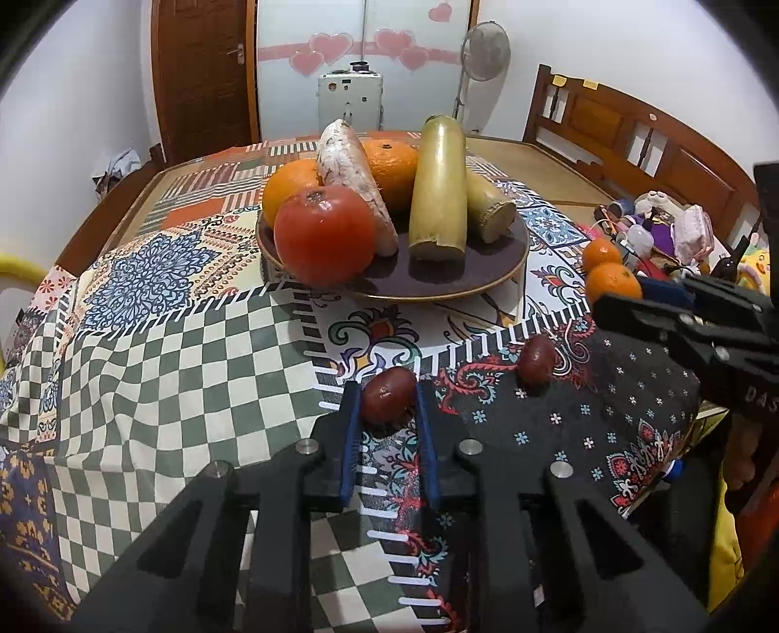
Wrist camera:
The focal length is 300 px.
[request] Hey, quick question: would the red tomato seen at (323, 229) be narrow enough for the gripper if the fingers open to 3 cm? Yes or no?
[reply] No.
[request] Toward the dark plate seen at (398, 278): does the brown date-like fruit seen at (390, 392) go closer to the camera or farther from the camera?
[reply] Farther.
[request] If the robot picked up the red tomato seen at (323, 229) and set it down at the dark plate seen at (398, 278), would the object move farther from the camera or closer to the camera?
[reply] Farther.
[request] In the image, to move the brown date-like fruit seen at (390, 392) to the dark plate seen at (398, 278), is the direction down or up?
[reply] Up.
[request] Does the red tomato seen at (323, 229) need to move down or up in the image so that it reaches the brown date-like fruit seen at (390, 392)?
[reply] Down.
